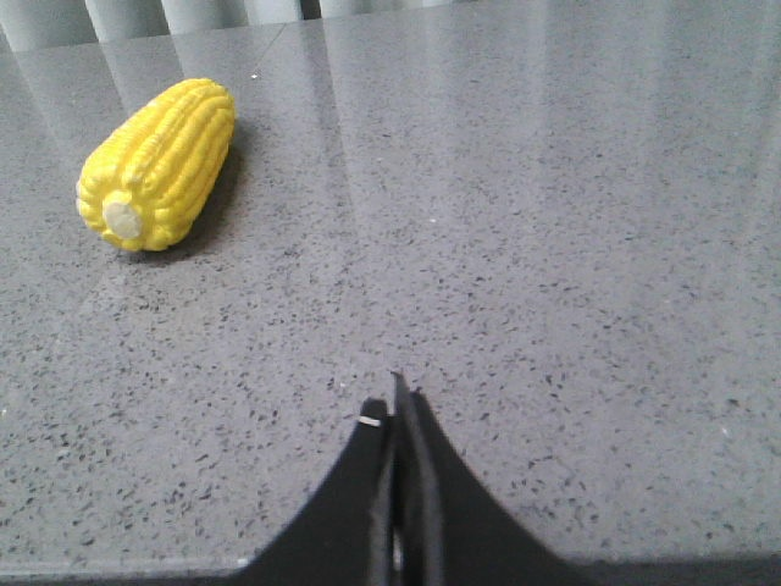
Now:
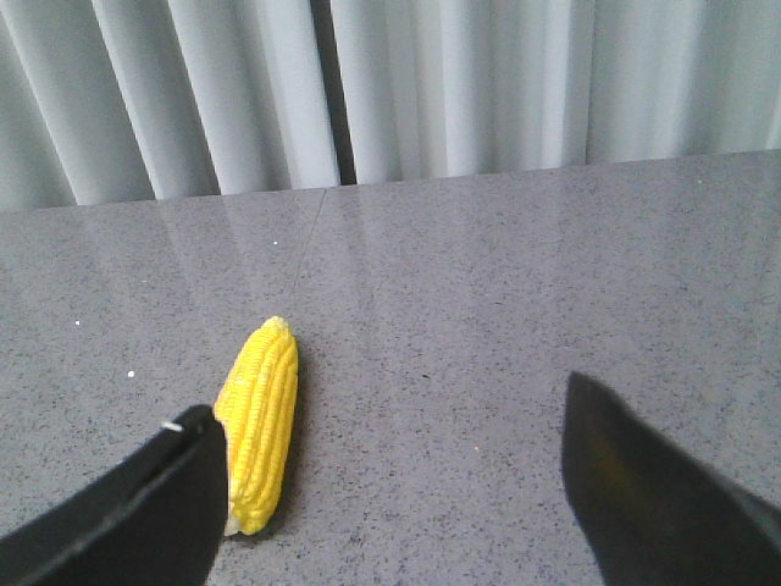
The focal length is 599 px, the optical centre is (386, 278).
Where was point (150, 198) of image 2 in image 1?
[92, 41]
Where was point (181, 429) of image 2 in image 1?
on the gripper
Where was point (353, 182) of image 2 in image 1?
[317, 17]
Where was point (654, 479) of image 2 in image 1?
on the gripper
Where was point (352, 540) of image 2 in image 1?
[286, 254]
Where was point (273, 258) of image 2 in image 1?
[220, 69]
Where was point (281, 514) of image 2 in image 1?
[203, 241]
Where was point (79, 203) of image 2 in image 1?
[15, 50]
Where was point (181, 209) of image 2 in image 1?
[124, 46]
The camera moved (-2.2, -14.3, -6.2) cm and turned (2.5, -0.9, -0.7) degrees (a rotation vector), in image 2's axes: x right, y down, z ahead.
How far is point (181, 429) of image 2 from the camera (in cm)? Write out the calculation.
In image 1: it moves with the camera, so can't triangulate
Estimated depth ≈ 10.0 cm
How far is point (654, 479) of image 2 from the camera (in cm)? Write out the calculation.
In image 1: it moves with the camera, so can't triangulate
Estimated depth ≈ 8.3 cm
